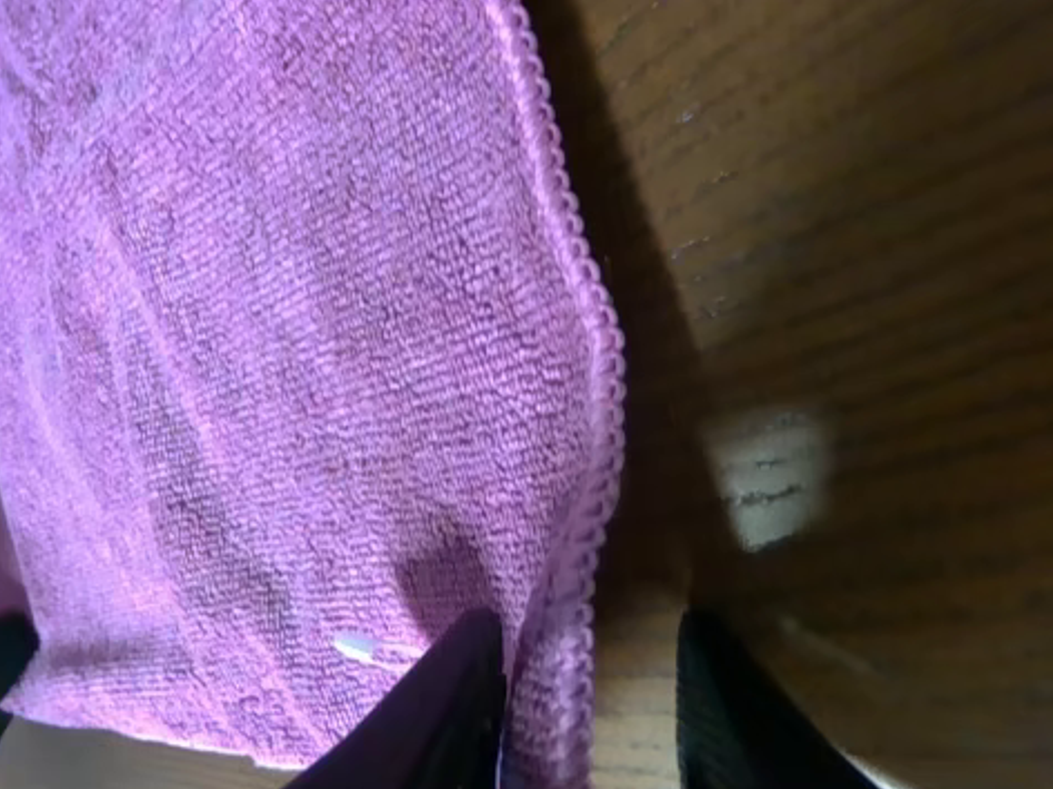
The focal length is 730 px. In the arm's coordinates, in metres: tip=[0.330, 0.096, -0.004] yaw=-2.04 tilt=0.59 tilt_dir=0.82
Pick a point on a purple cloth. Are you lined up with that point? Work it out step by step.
Purple cloth: pixel (250, 339)
Going straight down, the gripper lands at: (587, 661)
Gap right in the image ≈ -0.080 m
Gap up in the image ≈ 0.032 m
Image right, in the arm's axes = (cos(yaw), sin(yaw)) = (cos(-2.04), sin(-2.04)) = (-0.452, -0.892)
Image up, in the arm's axes = (-sin(yaw), cos(yaw)) = (0.892, -0.452)
Move = gap right × image right + gap up × image up = -0.080 × (-0.452, -0.892) + 0.032 × (0.892, -0.452) = (0.065, 0.057) m
Target = tip + move = (0.330, 0.096) + (0.065, 0.057) = (0.395, 0.153) m
Length of the move = √(0.065² + 0.057²) = 0.086 m
Lined up (within 0.02 m)? 0.086 ≥ 0.02, so no
